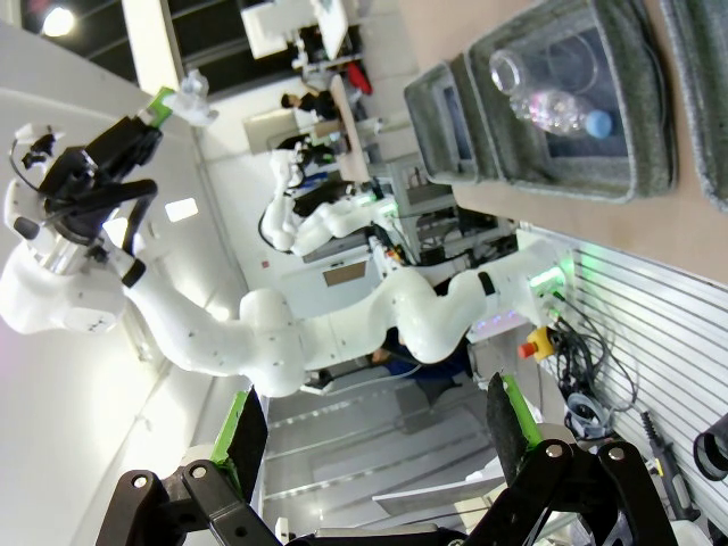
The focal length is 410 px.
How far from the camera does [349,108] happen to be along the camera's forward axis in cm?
221.7

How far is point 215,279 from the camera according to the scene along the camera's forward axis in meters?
5.180

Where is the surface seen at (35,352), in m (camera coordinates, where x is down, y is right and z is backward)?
(0.319, -1.565, -1.543)

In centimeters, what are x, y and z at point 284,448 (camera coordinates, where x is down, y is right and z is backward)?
(167.4, -78.9, -401.0)

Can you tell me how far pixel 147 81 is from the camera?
511.9 cm

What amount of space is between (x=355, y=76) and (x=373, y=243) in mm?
1980

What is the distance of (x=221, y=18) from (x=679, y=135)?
6.798 m

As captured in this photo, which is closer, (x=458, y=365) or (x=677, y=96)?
(x=677, y=96)

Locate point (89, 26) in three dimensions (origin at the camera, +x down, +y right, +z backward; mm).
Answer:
(-3953, -4159, -4446)

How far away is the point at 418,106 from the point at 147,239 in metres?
3.249

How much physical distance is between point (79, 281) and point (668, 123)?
65.7 cm

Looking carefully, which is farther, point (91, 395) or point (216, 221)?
point (216, 221)

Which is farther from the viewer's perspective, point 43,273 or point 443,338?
point 443,338

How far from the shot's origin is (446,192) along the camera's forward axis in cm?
248.8

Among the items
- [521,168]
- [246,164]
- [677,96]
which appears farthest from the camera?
[246,164]

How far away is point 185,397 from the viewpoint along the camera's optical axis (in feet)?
9.981

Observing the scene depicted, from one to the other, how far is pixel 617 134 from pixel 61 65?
3.716 meters

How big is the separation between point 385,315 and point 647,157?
2.030 ft

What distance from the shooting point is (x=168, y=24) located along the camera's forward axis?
5.008 meters

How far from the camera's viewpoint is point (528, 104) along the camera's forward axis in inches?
19.03

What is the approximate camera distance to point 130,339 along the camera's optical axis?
253.8 cm

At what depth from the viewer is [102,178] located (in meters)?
0.351

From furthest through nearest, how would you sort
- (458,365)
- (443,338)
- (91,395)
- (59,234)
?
(458,365) → (91,395) → (443,338) → (59,234)
